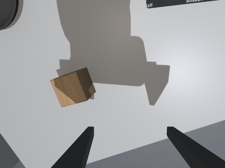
63 cm: is the surface at [179, 160] farther than that from the camera? Yep
Distance from camera to the surface at [119, 158] minus distance to the block near [73, 87]: what is it? I need it in cm. 94.6 cm
Does the surface at [6, 44] or the surface at [162, 13] sit farther from the camera? The surface at [6, 44]
Find the distance between the block near [73, 87] and the surface at [119, 158]. I need it in cm. 111.5 cm
Straight-line distance, the surface at [165, 22] to the surface at [162, 13]? I need it in cm. 1.1 cm
Tell me the distance from the viewpoint to the surface at [165, 22]. I need it in cm. 17.1 cm
Give me the depth of the surface at [196, 70]. I need it in cm. 17.8 cm
